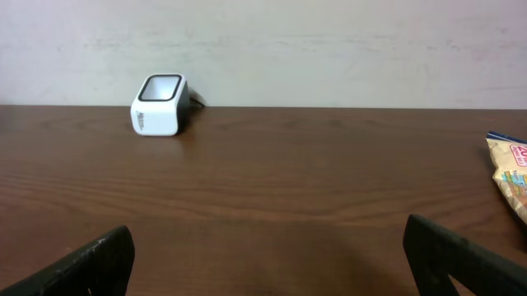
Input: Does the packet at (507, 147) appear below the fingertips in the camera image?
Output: No.
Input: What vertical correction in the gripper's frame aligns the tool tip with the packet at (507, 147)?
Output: Down by 9cm.
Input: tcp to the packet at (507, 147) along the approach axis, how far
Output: 27cm.
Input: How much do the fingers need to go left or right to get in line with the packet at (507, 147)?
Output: Right by 35cm.
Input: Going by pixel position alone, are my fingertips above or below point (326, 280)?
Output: Above.
